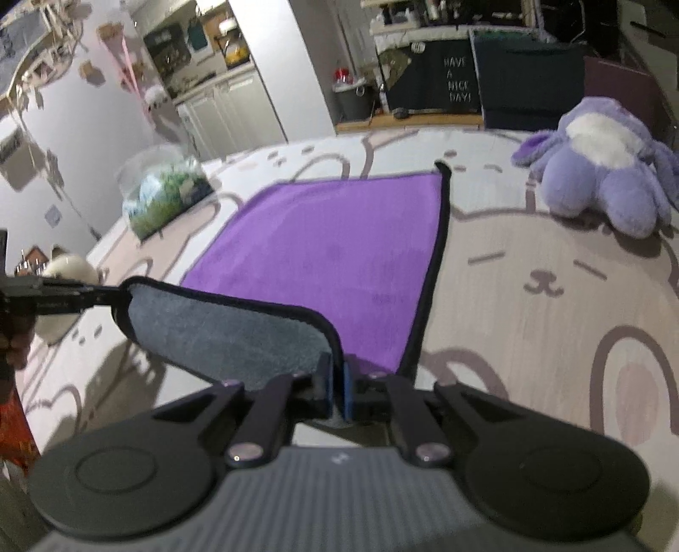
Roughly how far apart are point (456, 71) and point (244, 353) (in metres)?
1.988

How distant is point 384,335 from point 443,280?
72 mm

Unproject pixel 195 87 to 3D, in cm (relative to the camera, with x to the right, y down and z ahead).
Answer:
(-124.6, -173.7, 211.5)

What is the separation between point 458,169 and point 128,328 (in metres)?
0.427

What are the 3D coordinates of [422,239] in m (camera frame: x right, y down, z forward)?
(0.077, -0.046, 0.288)

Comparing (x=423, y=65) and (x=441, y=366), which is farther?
(x=423, y=65)

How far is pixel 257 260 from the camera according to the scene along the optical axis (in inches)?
13.39

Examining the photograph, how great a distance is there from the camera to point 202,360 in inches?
8.40

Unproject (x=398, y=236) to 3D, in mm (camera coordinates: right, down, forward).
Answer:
(57, -50, 300)

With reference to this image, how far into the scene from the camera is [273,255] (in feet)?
1.105

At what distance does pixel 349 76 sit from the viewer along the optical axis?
72.77 inches

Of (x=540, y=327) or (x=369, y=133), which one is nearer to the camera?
(x=540, y=327)

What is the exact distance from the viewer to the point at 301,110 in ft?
6.556

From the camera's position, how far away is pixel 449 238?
0.285 m

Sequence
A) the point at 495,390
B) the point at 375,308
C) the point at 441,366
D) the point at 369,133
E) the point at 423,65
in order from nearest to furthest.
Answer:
the point at 495,390
the point at 441,366
the point at 375,308
the point at 369,133
the point at 423,65

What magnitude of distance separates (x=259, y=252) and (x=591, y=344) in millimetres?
336

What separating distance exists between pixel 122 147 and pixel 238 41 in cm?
176.5

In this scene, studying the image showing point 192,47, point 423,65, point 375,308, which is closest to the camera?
point 375,308

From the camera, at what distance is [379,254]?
0.292 metres

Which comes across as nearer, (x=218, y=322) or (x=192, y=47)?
(x=218, y=322)

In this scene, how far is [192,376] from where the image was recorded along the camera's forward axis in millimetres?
262

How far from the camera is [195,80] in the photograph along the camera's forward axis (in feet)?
7.906

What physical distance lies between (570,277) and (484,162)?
211mm
